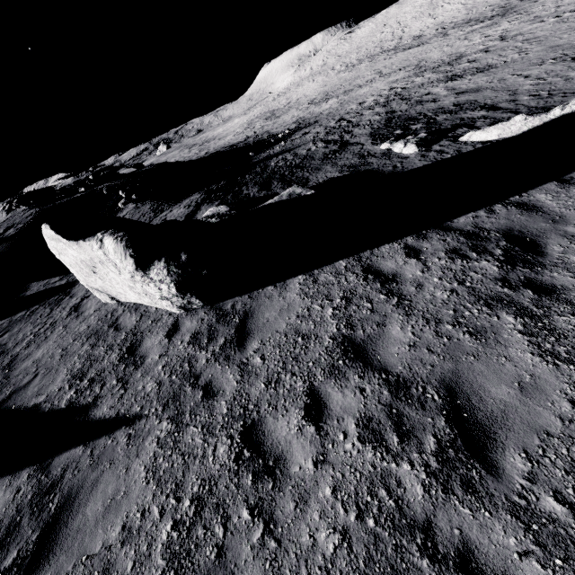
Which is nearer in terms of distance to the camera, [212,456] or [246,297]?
[212,456]

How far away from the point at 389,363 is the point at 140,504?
409 cm

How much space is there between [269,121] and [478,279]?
5119cm

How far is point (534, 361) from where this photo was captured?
3.85 m

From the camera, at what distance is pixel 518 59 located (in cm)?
1766

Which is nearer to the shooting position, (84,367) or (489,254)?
(489,254)

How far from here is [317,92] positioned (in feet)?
160

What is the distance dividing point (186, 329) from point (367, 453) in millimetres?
4743

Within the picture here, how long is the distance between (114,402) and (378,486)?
16.4ft

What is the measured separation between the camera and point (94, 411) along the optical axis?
5.61 meters

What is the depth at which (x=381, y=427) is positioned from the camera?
150 inches

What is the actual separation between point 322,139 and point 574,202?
1562cm

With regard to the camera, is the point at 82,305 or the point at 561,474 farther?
the point at 82,305

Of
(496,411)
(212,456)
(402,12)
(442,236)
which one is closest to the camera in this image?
(496,411)

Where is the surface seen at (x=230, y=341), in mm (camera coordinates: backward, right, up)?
(-5992, -1189, -1133)

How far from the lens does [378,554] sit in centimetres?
290

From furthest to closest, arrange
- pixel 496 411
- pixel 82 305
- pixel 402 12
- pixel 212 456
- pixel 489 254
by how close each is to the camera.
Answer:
1. pixel 402 12
2. pixel 82 305
3. pixel 489 254
4. pixel 212 456
5. pixel 496 411

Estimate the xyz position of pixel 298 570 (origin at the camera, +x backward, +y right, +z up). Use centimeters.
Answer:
(-300, 12, -295)

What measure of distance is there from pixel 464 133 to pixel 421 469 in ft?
41.6

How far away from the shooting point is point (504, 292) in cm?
485

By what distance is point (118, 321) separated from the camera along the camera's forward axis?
8000 mm

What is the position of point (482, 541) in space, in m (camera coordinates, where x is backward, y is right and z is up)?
(-2.75, 1.87, -2.43)

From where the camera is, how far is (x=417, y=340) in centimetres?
466
